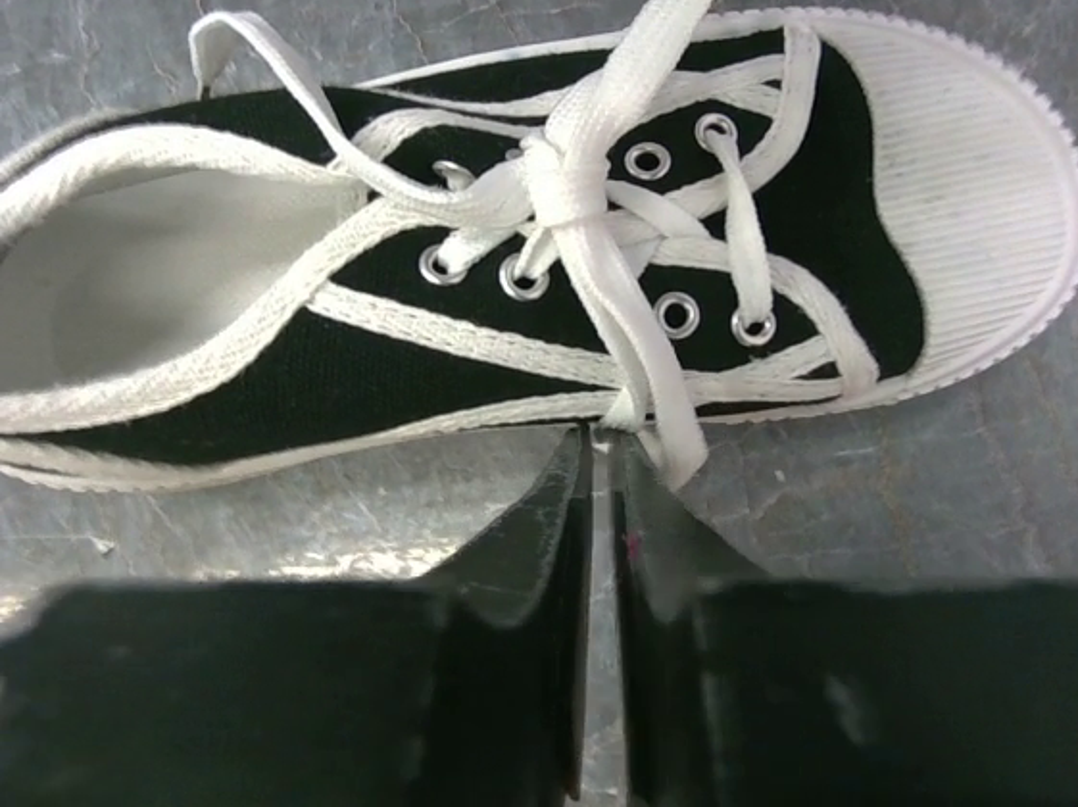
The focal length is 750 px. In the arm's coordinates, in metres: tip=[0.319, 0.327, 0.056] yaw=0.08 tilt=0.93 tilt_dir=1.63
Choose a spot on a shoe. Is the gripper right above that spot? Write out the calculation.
Shoe: at (813, 210)
Where the gripper would land: (598, 440)
Gap right in the picture ≈ 0.043 m
Gap up in the picture ≈ 0.048 m
Picture right, in the arm's axes = (cos(yaw), sin(yaw)) = (cos(0.08), sin(0.08)) = (0.997, 0.080)
Picture up, in the arm's axes = (-sin(yaw), cos(yaw)) = (-0.080, 0.997)
Move = gap right × picture right + gap up × picture up = 0.043 × (0.997, 0.080) + 0.048 × (-0.080, 0.997) = (0.039, 0.051) m
Target = tip + move = (0.319, 0.327) + (0.039, 0.051) = (0.358, 0.378) m
Length of the move = √(0.039² + 0.051²) = 0.064 m
Lined up (within 0.02 m)? 0.064 ≥ 0.02, so no
